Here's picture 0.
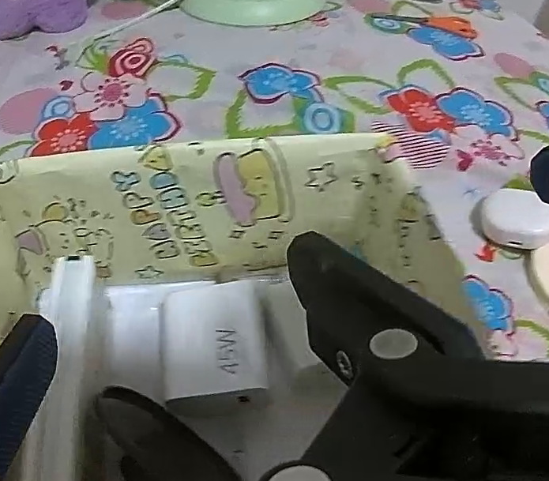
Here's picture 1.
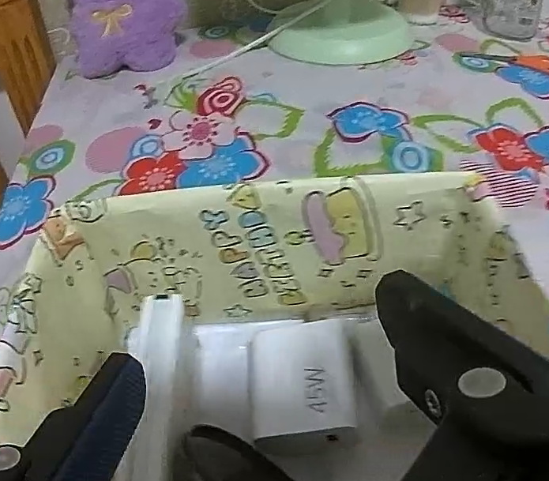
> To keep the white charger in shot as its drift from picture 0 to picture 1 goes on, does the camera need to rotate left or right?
right
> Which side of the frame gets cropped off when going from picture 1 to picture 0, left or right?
left
